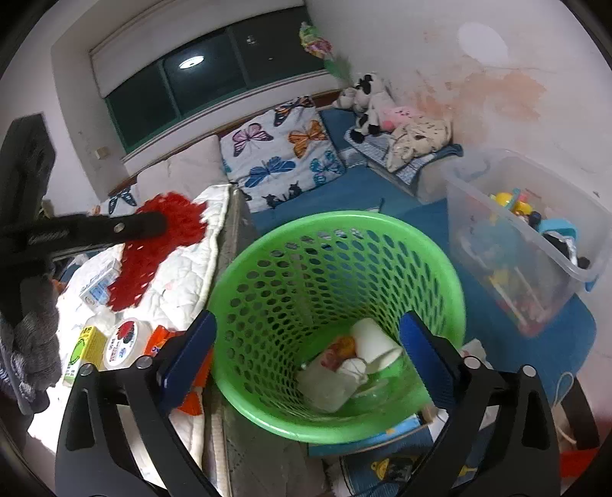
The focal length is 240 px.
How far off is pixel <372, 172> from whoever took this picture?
44.6 in.
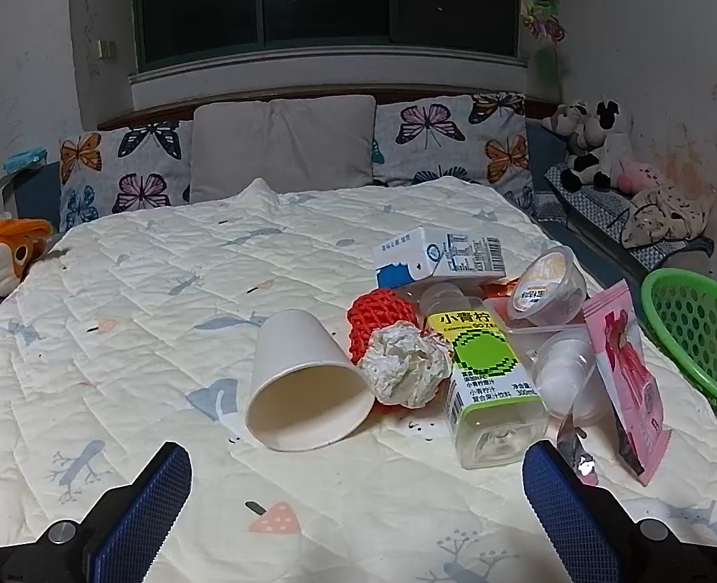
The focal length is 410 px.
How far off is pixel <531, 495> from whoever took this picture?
3.8 in.
